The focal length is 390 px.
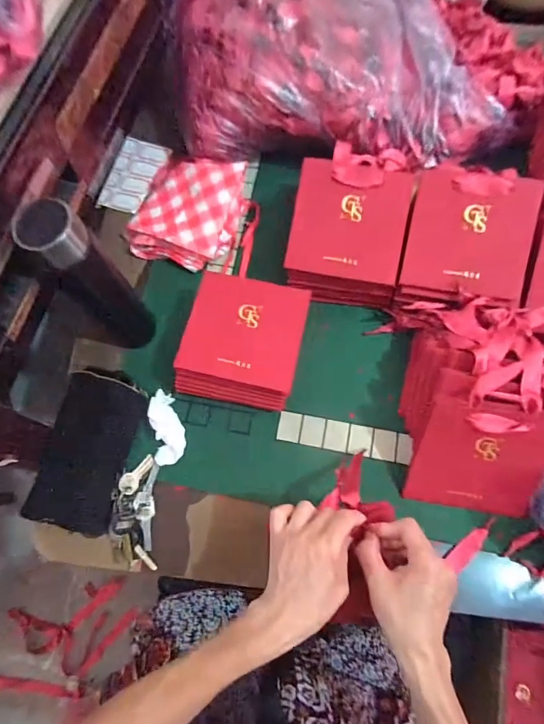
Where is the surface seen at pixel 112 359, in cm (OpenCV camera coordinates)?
(-22.1, -0.1, 52.6)

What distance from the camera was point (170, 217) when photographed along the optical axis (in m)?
0.582

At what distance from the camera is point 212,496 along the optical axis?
47.1 centimetres

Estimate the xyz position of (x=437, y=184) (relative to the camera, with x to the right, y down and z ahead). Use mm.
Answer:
(199, -210, 510)

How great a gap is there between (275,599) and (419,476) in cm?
23.2

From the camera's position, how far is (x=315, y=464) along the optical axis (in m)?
0.489

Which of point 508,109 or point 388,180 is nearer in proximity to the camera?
point 388,180

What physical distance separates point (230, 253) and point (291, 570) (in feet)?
1.477

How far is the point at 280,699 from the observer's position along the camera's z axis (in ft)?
1.249

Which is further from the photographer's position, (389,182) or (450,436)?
(389,182)

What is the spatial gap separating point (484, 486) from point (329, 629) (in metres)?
0.292

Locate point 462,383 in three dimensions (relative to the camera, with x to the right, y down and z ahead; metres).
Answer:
(0.203, 0.027, 0.424)

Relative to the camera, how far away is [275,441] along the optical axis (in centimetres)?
50.0

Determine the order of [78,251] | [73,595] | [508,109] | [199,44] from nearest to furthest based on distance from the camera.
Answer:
[78,251] < [199,44] < [508,109] < [73,595]

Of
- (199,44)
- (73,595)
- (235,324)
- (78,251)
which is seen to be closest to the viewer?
(78,251)

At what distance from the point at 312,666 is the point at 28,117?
0.667 m

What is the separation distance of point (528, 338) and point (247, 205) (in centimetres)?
42.4

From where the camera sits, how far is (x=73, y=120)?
43.3cm

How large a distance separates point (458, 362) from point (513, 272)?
0.470 ft

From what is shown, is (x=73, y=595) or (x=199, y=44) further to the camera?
(x=73, y=595)

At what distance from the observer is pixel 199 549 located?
0.449 meters

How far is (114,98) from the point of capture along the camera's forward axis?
0.499m

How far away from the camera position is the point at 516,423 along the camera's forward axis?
0.421 metres
